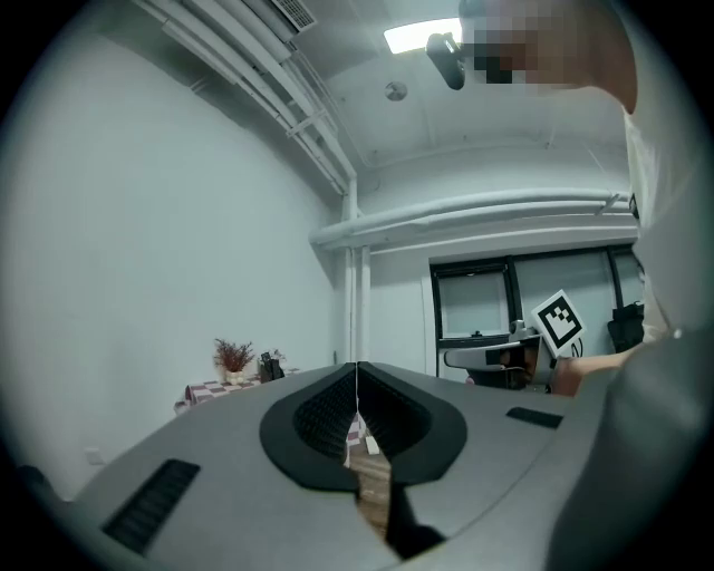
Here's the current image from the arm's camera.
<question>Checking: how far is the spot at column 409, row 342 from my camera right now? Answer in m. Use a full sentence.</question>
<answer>The scene depth at the spot at column 409, row 342 is 1.59 meters.</answer>
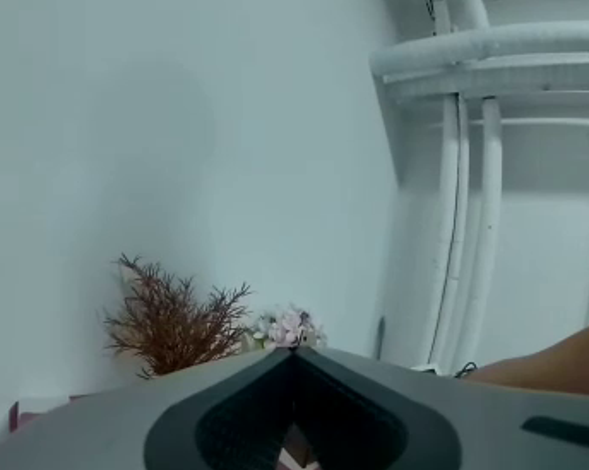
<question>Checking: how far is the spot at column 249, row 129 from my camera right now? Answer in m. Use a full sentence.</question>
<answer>The scene depth at the spot at column 249, row 129 is 0.59 meters.</answer>
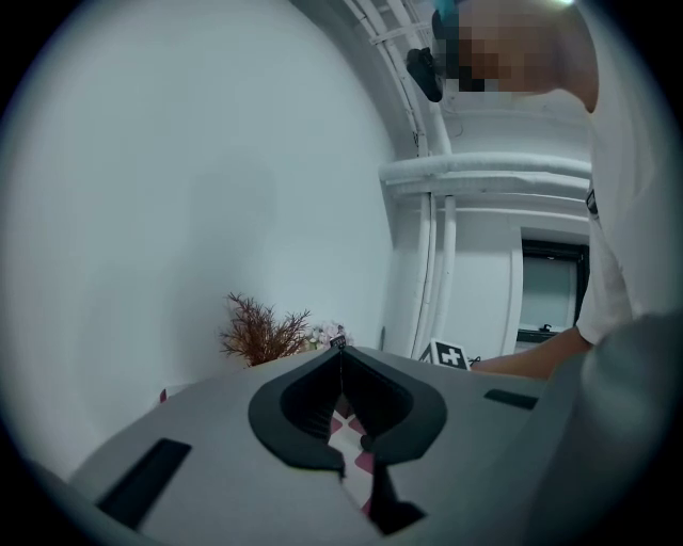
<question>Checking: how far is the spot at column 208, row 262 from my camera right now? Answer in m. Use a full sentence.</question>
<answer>The scene depth at the spot at column 208, row 262 is 0.34 meters.</answer>
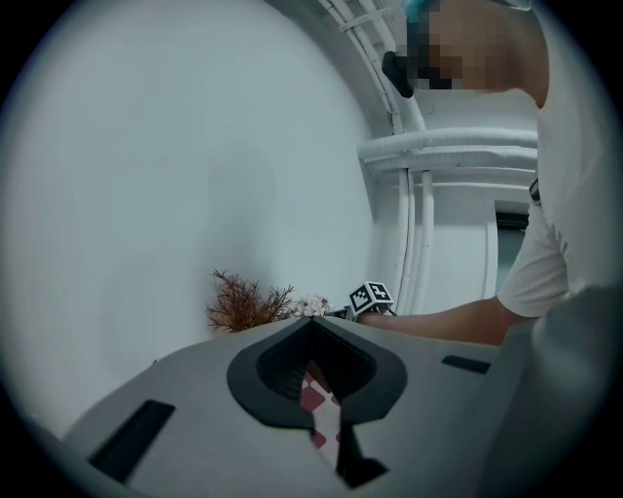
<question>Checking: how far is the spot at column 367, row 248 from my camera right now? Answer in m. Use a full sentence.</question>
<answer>The scene depth at the spot at column 367, row 248 is 1.27 meters.</answer>
